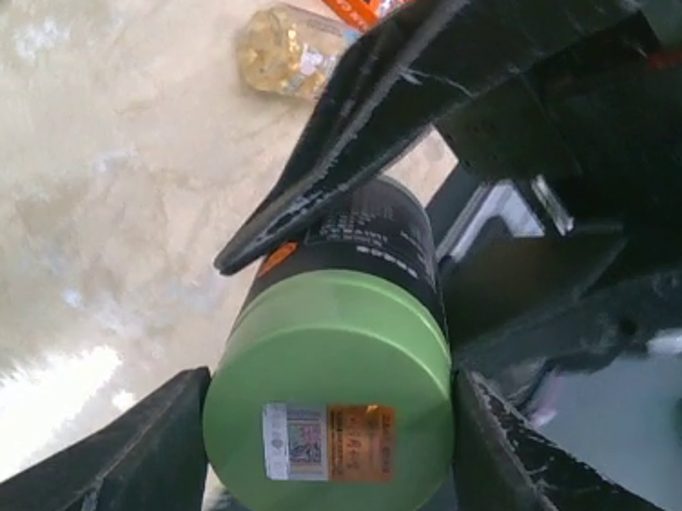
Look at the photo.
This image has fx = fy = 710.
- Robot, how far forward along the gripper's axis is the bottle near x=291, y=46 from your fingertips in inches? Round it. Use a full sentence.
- The gripper's remaining advance to be level with the bottle near x=291, y=46 is 11 in.
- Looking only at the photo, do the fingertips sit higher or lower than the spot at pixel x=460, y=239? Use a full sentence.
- The fingertips are lower in the photo.
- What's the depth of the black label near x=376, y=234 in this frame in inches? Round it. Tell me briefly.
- The depth at the black label near x=376, y=234 is 7 in.
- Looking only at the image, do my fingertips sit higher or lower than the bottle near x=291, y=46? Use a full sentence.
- The fingertips are lower in the image.
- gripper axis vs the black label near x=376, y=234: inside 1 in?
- yes
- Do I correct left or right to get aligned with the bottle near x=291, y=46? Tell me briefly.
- The bottle near x=291, y=46 lies to the gripper's left.
